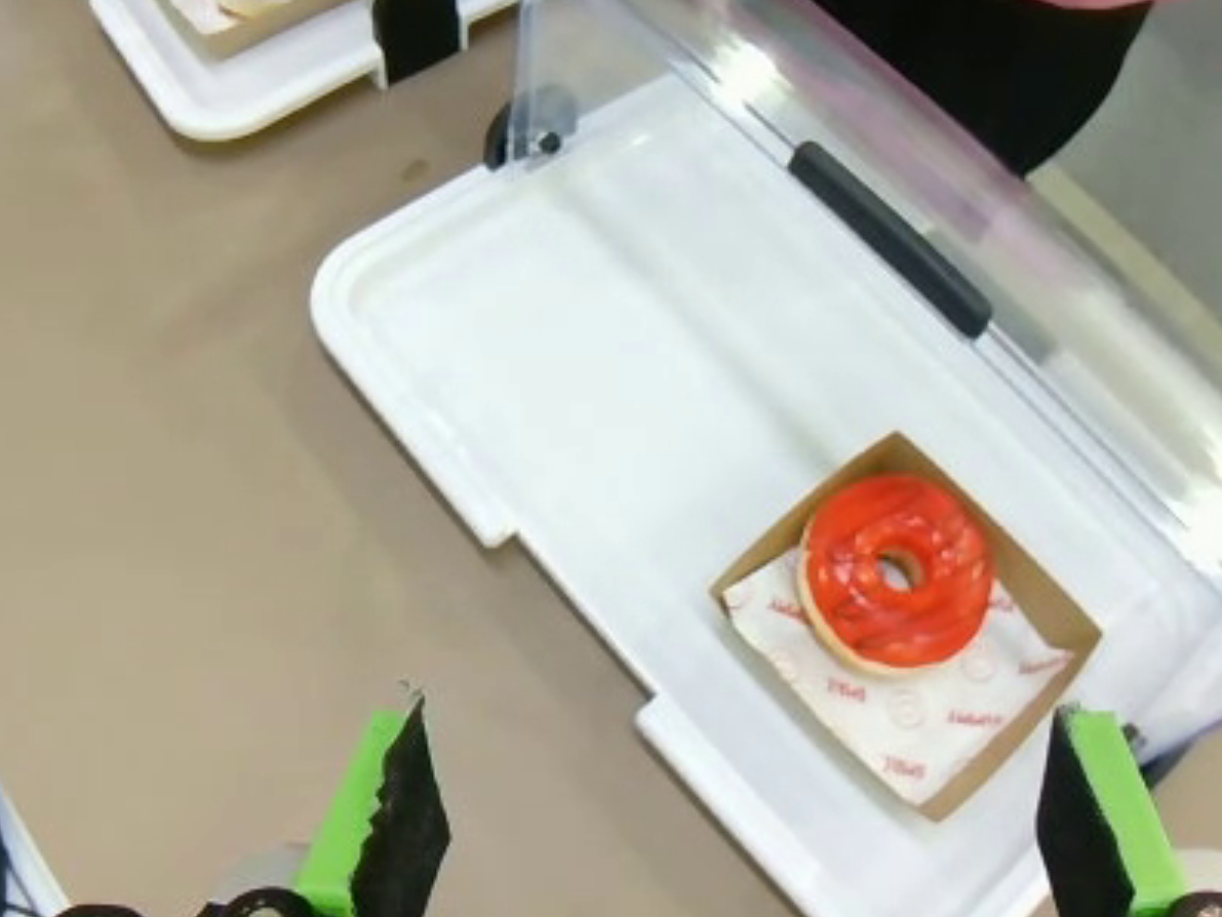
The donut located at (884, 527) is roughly 9.1 cm across.
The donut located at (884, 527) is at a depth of 50.2 cm.
